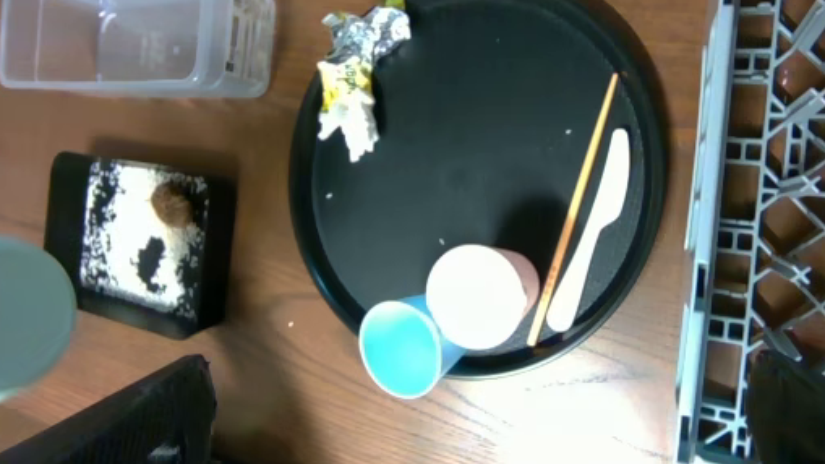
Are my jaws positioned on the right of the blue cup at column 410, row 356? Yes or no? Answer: Yes
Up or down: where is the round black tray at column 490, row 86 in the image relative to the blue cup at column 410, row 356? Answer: Up
